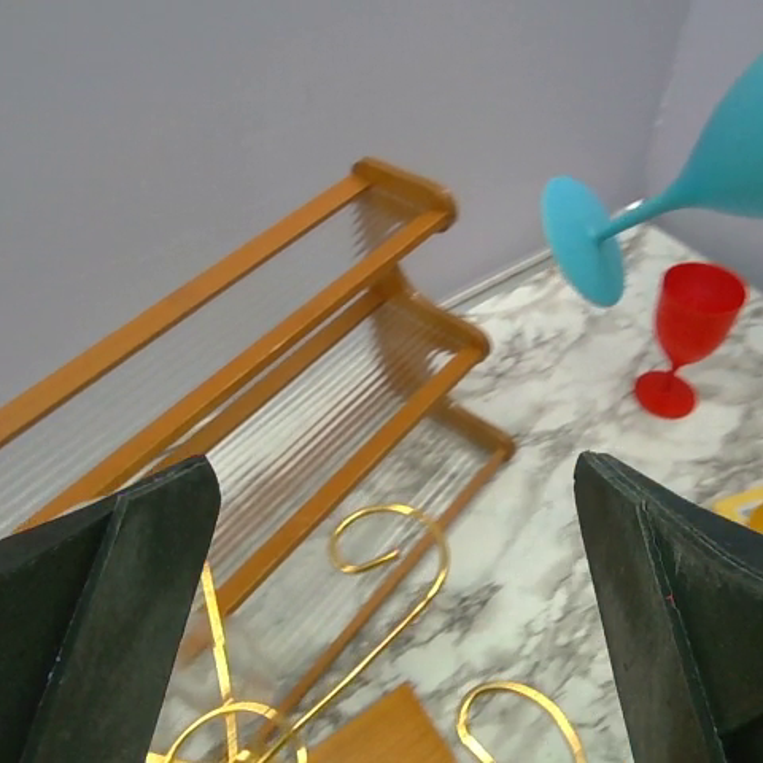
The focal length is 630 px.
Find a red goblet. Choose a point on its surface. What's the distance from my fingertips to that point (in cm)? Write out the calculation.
Where the fingertips would meet: at (395, 467), depth ≈ 14.9 cm
Red goblet: at (703, 294), depth ≈ 65.7 cm
Ahead = object depth − fingertip depth = 65.7 − 14.9 = 50.8 cm
Right of the fingertips ≈ 30.1 cm
Down from the fingertips ≈ -11.9 cm
Straight-line distance = √(ahead² + right² + down²) = √(50.8² + 30.1² + (-11.9)²) = 60.2 cm
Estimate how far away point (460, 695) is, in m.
0.542
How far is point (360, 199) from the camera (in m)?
0.550
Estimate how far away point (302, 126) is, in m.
0.590
